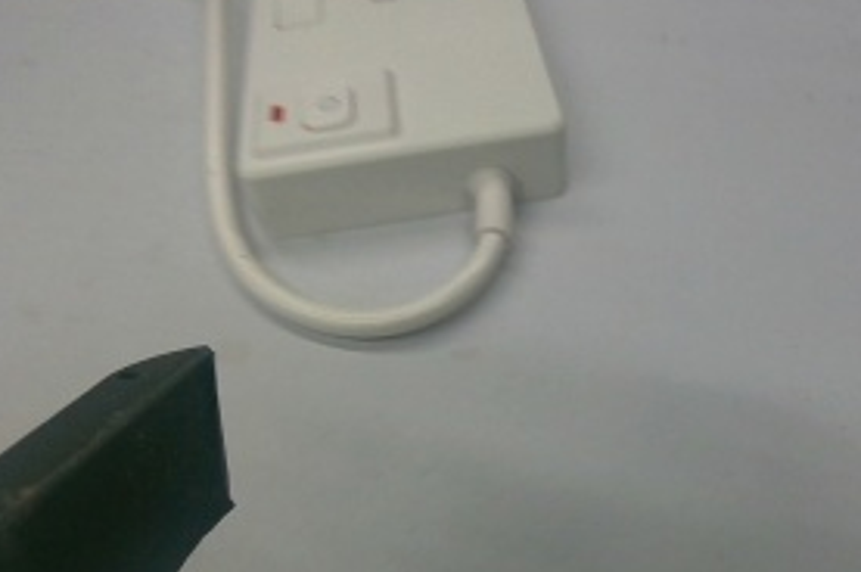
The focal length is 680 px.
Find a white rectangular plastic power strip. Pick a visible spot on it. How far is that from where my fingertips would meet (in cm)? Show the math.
Where the fingertips would meet: pixel (540, 365), depth: about 11.2 cm
White rectangular plastic power strip: pixel (399, 101), depth: about 18.3 cm
Forward = object depth - fingertip depth = 18.3 - 11.2 = 7.1 cm
Right of the fingertips: about -3.2 cm
Down from the fingertips: about -6.7 cm
Total distance = sqrt(forward^2 + right^2 + down^2) = sqrt(7.1^2 + (-3.2)^2 + (-6.7)^2) = 10.3 cm
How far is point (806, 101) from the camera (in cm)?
20.9
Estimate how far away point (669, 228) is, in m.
0.184
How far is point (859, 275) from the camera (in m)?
0.171
